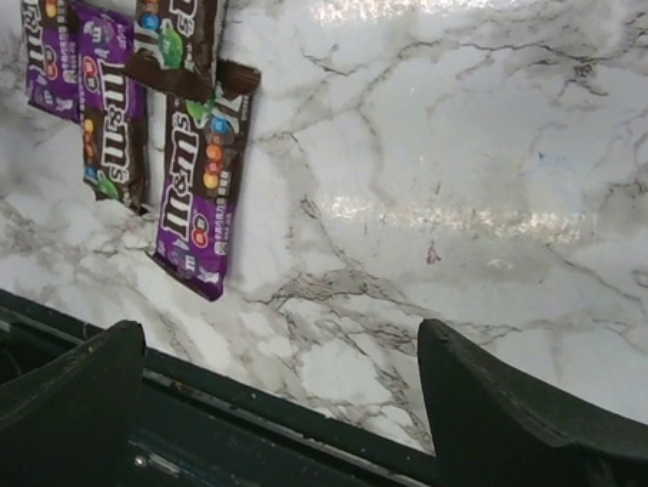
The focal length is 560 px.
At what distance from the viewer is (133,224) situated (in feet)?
1.23

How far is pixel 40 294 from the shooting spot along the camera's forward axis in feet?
1.59

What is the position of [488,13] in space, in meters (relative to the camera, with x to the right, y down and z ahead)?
(0.061, -0.086, 0.214)

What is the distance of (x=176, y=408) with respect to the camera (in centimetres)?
41.4

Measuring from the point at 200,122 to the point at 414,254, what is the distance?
0.13 meters

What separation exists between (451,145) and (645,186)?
7.3 cm

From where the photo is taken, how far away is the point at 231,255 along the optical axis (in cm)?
33.1

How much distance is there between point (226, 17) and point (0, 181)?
29.7 centimetres

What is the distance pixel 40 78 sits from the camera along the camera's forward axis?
365 mm

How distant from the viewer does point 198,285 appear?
0.33 meters

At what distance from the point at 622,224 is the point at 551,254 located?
28mm

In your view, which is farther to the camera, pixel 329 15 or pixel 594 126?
pixel 329 15

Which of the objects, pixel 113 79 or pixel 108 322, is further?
pixel 108 322

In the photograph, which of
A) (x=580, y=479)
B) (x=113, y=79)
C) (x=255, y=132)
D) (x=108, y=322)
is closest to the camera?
(x=580, y=479)

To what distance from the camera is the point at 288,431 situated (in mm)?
350

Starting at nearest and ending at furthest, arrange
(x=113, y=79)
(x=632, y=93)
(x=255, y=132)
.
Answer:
(x=632, y=93)
(x=255, y=132)
(x=113, y=79)

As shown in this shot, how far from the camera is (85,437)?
0.10 meters

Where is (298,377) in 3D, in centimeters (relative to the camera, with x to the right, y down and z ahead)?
(-1.5, 7.9, 32.8)

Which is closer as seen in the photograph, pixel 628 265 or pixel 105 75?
pixel 628 265

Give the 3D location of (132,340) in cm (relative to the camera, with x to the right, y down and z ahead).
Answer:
(-4.6, 2.3, 13.3)

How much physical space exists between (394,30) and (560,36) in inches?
2.59

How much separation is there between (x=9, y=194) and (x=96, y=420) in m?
0.43

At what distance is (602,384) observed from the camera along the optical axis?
22.9 centimetres
